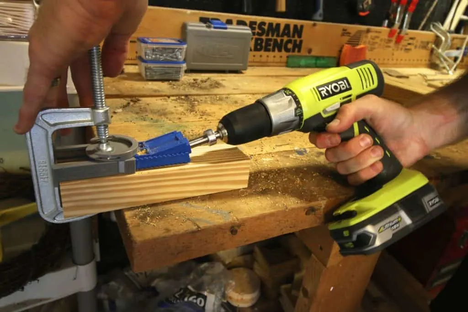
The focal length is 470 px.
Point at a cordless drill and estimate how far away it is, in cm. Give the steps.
Location: (313, 113)
Endpoints: (274, 92), (418, 227)
Span in pixels = sqrt((418 - 274)^2 + (227 - 92)^2) = 197 px
Physical span: about 23.9 cm
Depth = focal length * physical span / span in pixels = 470 * 23.9 / 197 = 57.0 cm
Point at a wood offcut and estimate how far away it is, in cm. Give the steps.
Location: (160, 182)
Endpoints: (63, 203), (250, 163)
Span in pixels = sqrt((250 - 63)^2 + (203 - 163)^2) = 191 px
Physical span: about 21.3 cm
Depth = focal length * physical span / span in pixels = 470 * 21.3 / 191 = 52.4 cm
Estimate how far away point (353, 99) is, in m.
0.60
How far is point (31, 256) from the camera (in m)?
0.67
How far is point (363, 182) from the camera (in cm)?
59.3
